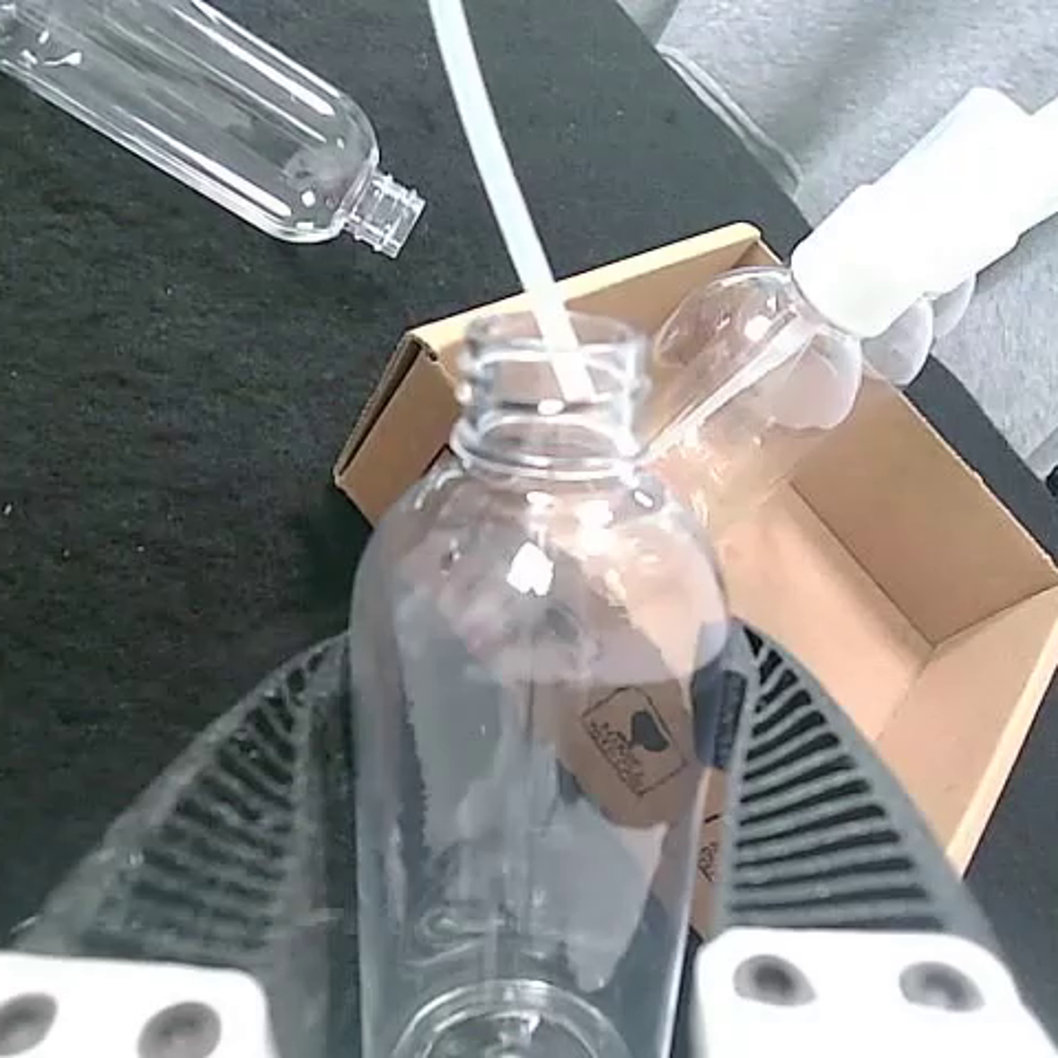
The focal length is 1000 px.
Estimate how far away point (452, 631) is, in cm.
11.6
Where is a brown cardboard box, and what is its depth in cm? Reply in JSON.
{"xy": [882, 567], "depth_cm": 31.7}
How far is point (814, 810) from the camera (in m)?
0.098
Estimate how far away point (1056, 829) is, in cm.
30.1
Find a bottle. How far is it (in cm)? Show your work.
Position in the image: (541, 622)
Edges: (353, 686), (719, 686)
Size in pixels = 719 - 353 = 366 px
Real size ≈ 4.5 cm
Distance = focal length × real size / size in pixels = 1000 × 4.5 / 366 = 12.3 cm
